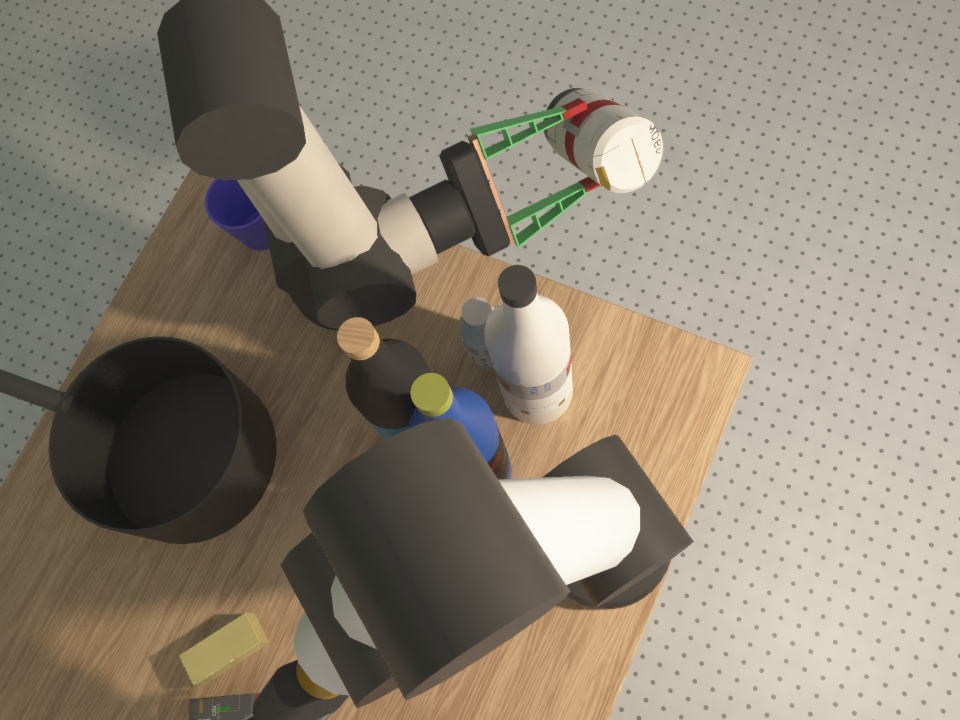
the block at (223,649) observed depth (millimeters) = 927
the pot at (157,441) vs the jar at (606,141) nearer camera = jar
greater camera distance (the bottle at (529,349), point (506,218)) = point (506,218)
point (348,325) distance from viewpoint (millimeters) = 724
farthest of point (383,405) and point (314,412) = point (314,412)
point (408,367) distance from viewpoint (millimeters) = 799
